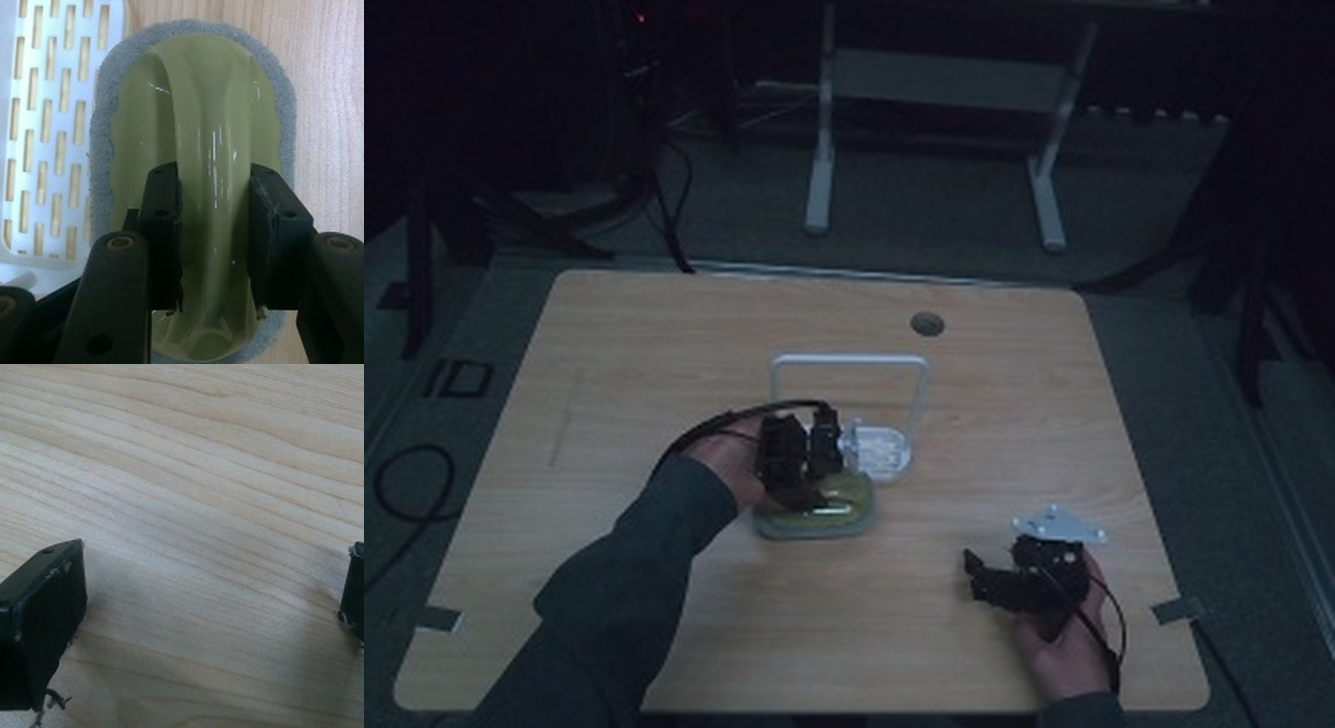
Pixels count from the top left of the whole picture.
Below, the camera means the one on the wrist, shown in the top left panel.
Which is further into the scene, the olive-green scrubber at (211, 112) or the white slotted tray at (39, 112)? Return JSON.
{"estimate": "white slotted tray"}

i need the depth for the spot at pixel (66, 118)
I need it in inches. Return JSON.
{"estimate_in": 6.6}

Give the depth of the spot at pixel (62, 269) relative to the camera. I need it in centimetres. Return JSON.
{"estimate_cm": 15.7}

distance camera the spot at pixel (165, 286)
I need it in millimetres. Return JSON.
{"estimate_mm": 79}

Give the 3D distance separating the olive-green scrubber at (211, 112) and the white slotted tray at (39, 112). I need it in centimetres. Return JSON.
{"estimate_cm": 11.3}

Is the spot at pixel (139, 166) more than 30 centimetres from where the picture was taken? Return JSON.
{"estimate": false}

